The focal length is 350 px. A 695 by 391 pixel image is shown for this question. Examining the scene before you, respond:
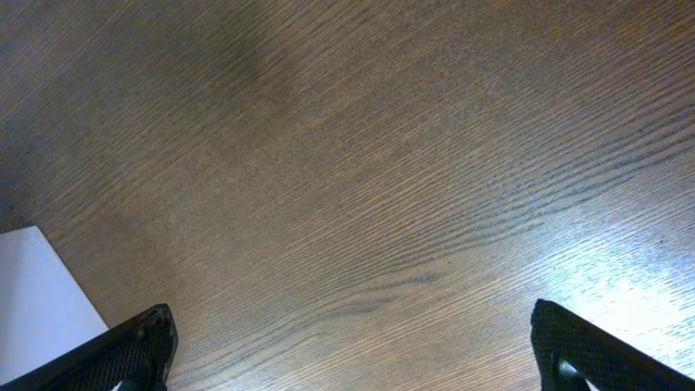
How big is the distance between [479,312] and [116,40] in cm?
32.6

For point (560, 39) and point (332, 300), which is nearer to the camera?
point (560, 39)

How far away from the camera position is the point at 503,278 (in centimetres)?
24.2

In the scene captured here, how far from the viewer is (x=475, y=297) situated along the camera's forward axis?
0.247 meters

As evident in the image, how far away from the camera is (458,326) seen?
9.96 inches

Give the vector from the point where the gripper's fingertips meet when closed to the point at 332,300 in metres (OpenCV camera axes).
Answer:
(-0.008, 0.045, 0.169)

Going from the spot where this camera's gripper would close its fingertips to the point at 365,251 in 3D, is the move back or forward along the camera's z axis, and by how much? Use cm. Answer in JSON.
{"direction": "forward", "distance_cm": 15.9}

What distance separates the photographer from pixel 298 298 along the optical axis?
268mm

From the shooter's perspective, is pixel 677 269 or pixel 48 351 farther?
pixel 48 351

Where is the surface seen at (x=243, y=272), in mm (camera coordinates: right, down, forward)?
(-77, 60, 271)

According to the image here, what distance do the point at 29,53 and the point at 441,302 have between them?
36.0 centimetres

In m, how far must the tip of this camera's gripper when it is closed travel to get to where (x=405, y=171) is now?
0.158

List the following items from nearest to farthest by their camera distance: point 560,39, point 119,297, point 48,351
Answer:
point 560,39, point 48,351, point 119,297

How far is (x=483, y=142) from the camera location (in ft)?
0.749

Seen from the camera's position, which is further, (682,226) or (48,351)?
(48,351)

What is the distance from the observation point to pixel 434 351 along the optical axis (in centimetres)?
25.9

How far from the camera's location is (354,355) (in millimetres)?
270

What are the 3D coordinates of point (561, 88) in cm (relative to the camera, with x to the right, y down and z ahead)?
(13.4, -6.5, 21.6)

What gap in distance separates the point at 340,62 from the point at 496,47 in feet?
0.323

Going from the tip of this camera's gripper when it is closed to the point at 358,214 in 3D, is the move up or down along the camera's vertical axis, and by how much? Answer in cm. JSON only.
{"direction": "up", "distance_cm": 2.1}

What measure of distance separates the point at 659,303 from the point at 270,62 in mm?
304

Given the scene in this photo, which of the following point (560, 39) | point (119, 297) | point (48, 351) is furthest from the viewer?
point (119, 297)

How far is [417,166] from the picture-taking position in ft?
0.779

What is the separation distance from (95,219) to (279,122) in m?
0.177

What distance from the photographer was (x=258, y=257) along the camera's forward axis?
267mm

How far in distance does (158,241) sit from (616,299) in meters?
0.334

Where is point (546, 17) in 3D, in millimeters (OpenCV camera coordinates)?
(122, -106, 210)
